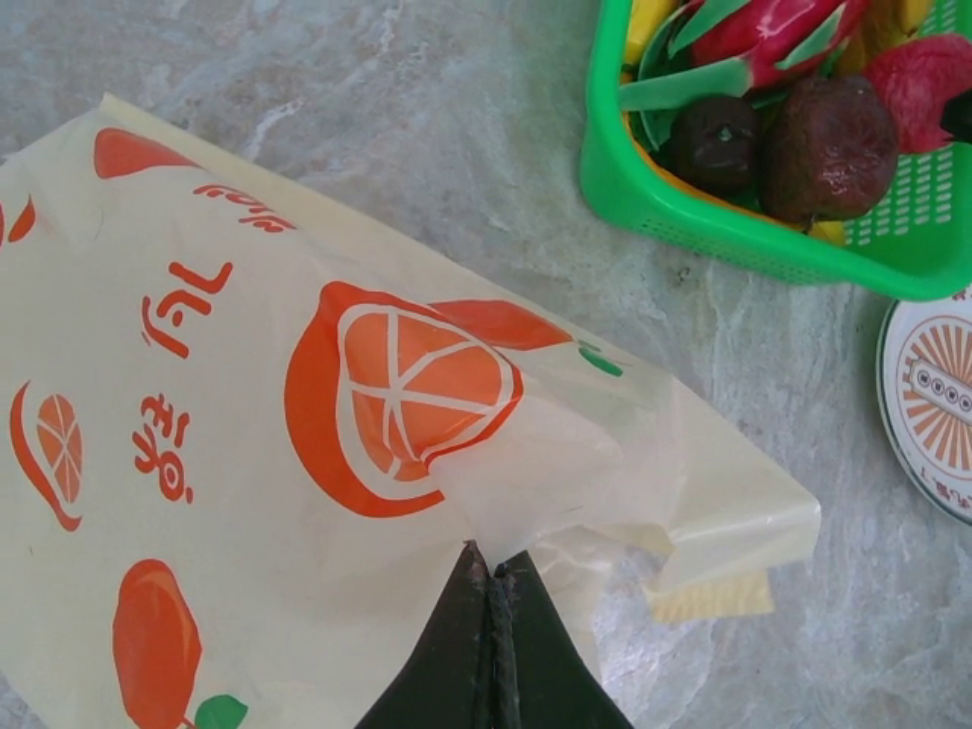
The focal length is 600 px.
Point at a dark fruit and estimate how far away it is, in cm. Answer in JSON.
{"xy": [828, 155], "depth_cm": 32.7}
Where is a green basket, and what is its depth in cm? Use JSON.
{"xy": [905, 251], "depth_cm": 37.3}
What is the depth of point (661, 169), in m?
0.367
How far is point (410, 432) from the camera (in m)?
0.128
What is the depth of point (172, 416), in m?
0.175
